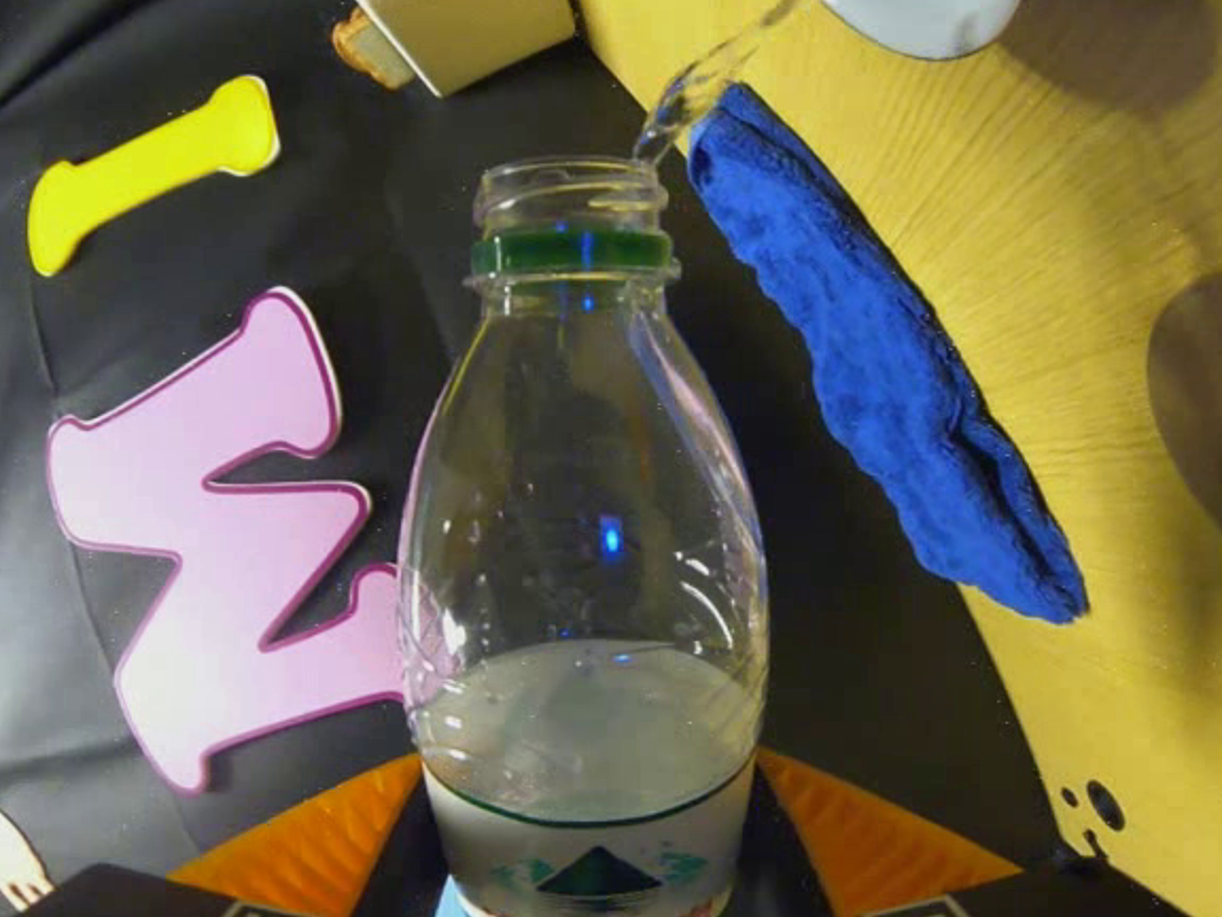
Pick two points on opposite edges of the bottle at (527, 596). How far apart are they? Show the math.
Physical size ≈ 5.5 cm
Edge pixels: (399, 596), (764, 596)
Size in the image = 764 - 399 = 365 px
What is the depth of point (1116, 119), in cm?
10.1
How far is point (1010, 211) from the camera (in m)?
0.17
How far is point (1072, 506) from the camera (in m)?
0.23
